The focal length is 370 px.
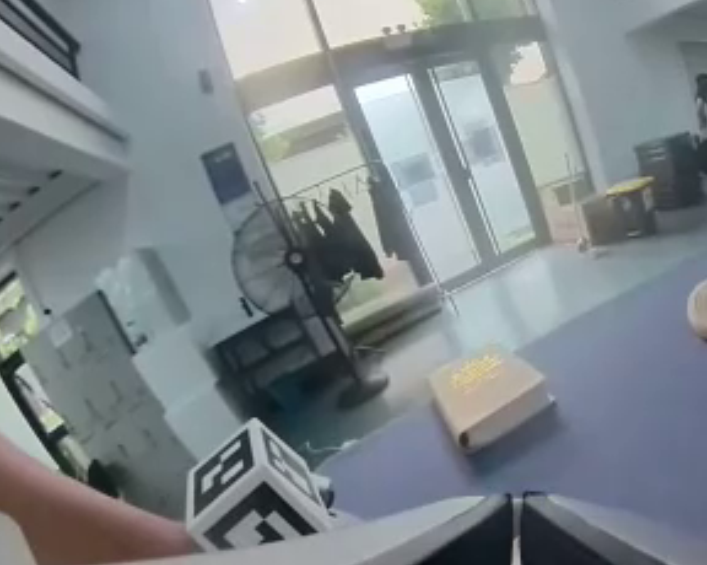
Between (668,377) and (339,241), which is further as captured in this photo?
(339,241)

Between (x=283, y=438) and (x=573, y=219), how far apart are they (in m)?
3.484

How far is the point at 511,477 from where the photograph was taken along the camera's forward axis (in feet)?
1.378

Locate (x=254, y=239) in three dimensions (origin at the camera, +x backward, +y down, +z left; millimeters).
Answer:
(-3422, -363, 857)

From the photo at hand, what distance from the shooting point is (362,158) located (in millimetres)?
3726

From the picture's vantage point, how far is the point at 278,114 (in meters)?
3.582

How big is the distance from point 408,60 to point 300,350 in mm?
3051

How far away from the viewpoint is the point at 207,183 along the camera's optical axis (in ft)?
11.142

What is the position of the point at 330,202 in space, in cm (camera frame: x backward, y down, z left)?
(-344.0, -69.7, 22.0)

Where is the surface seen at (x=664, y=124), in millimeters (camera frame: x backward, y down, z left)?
(-3715, -2398, -4060)

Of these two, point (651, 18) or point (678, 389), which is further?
point (651, 18)

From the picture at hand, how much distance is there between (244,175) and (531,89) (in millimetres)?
3299

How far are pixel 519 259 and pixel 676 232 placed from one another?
71.67 inches

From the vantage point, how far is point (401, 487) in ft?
1.720

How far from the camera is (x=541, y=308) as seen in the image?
8.760 ft

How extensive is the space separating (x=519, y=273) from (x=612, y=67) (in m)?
3.114

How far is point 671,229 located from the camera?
274.5cm

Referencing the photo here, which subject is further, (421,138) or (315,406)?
(421,138)

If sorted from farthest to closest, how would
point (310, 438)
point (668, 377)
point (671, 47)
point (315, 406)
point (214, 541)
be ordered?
point (671, 47) > point (315, 406) > point (310, 438) > point (668, 377) > point (214, 541)

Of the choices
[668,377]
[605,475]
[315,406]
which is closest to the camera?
[605,475]

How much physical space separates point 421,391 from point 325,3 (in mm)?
3761

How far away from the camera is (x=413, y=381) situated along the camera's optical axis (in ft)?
8.708

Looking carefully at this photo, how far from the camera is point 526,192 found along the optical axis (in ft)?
13.010
